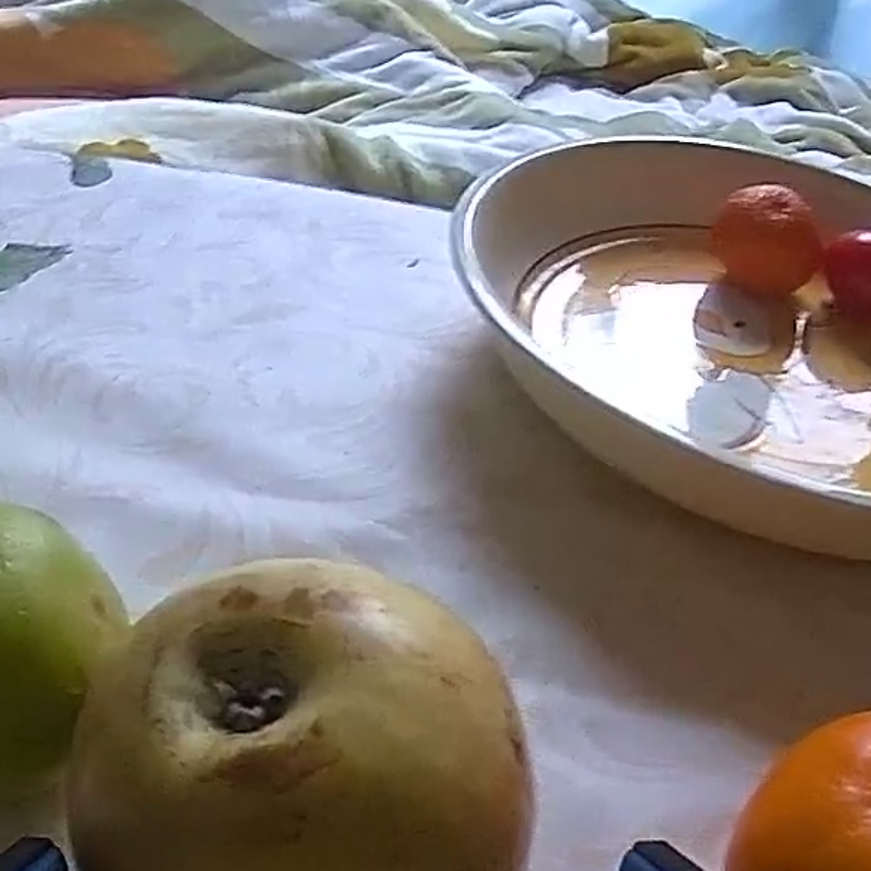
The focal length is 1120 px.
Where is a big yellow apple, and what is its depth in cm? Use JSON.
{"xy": [307, 790], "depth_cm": 13.6}
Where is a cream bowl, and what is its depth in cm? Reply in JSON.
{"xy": [636, 424], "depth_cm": 22.4}
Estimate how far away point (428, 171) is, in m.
0.730
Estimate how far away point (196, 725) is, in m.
0.143
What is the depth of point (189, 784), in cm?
13.9
